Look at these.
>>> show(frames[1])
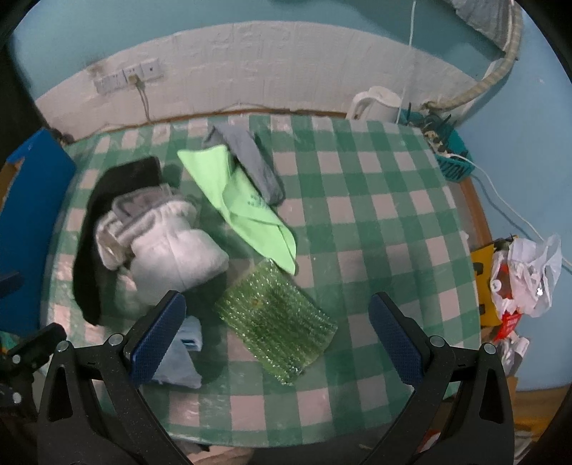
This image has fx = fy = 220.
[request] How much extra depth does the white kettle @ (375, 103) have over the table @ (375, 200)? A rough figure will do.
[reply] 30 cm.
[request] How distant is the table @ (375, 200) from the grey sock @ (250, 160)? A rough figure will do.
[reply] 16 cm.
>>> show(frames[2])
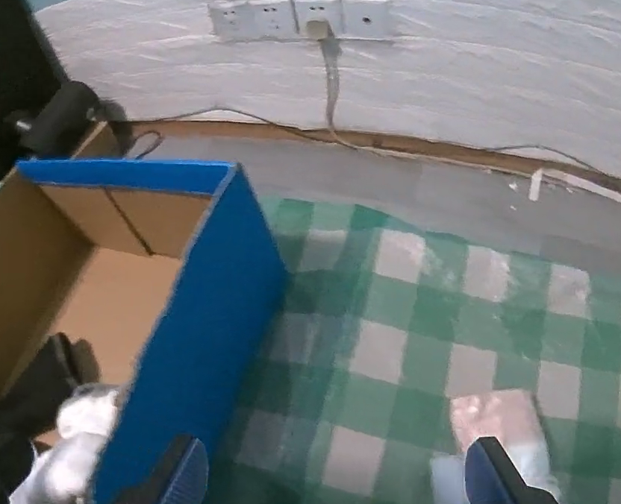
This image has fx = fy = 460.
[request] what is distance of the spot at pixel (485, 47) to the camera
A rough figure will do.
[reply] 67 cm.
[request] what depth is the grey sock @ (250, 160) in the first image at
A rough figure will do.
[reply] 24 cm.
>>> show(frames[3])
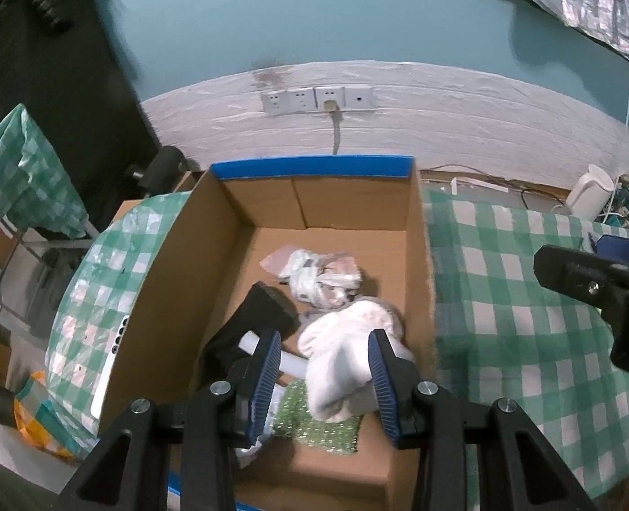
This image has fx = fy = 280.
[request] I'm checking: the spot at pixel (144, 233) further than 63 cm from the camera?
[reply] Nope.
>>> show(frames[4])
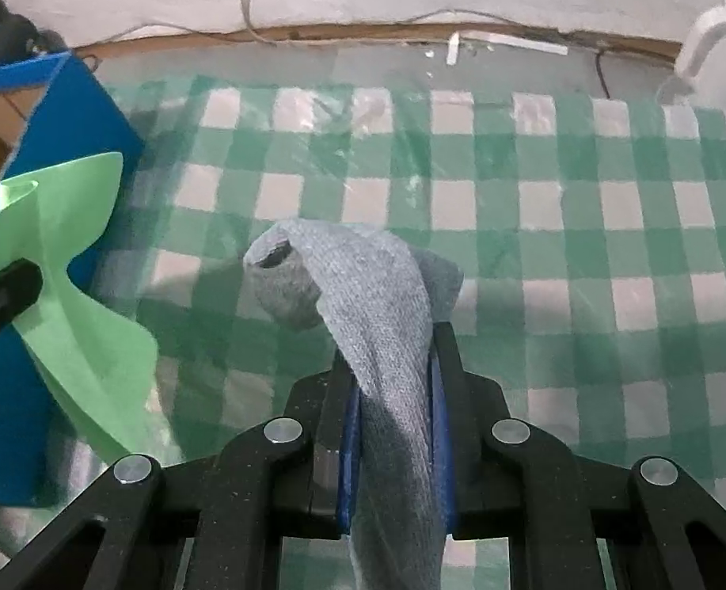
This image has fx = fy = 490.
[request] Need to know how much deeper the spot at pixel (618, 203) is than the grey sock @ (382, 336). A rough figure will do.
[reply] 20 cm.
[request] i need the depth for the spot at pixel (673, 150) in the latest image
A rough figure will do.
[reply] 30 cm.
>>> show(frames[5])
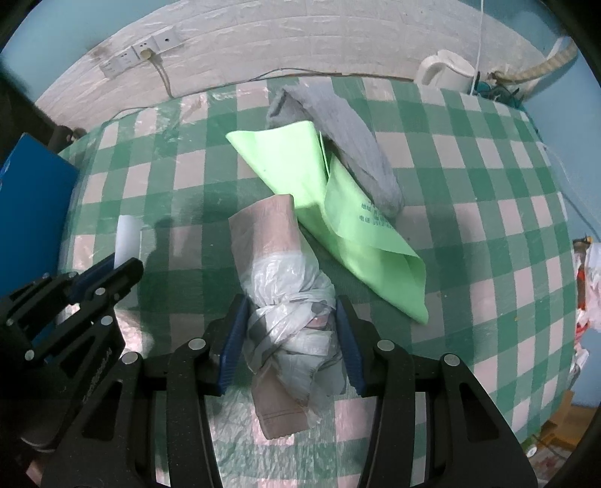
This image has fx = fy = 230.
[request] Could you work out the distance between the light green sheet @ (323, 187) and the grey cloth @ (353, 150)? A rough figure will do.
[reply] 3 cm.
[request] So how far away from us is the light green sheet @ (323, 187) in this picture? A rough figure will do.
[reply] 15 cm.
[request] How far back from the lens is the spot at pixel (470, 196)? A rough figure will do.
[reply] 16 cm.
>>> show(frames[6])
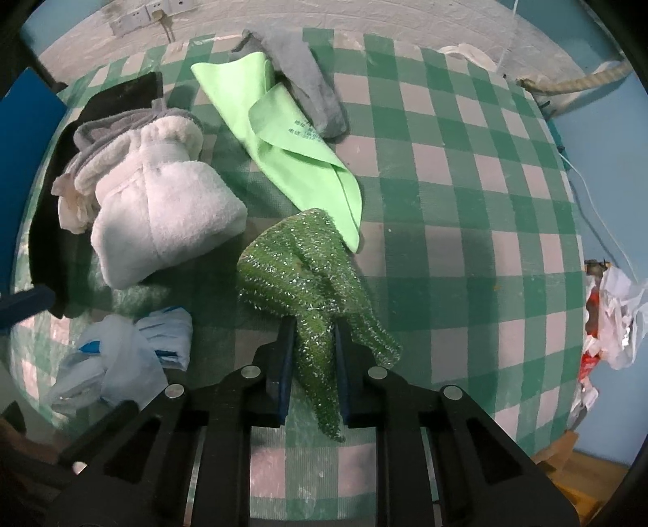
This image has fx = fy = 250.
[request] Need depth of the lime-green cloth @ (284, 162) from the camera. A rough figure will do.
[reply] 15 cm.
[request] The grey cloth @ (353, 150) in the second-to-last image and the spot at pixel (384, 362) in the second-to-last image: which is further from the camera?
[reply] The grey cloth @ (353, 150) in the second-to-last image.
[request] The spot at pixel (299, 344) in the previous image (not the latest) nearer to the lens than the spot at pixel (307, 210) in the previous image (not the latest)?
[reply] Yep.
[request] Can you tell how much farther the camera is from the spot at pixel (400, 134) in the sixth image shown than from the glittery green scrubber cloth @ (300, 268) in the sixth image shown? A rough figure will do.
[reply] 4 cm.
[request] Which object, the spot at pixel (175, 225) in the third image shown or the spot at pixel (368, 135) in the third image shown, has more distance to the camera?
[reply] The spot at pixel (368, 135) in the third image shown.
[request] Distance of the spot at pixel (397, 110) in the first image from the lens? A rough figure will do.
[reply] 55 cm.
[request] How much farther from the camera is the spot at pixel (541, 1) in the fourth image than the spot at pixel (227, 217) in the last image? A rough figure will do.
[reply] 61 cm.
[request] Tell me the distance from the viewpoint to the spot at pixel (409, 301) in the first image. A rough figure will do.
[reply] 21 cm.
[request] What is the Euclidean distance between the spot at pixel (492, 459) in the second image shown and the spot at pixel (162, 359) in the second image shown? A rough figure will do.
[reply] 15 cm.
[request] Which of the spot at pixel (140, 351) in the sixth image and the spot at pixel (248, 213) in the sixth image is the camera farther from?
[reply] The spot at pixel (248, 213) in the sixth image.
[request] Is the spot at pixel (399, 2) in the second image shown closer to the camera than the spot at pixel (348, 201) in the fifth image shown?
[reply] Nope.
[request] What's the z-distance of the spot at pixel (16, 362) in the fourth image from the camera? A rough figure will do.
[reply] 26 cm.
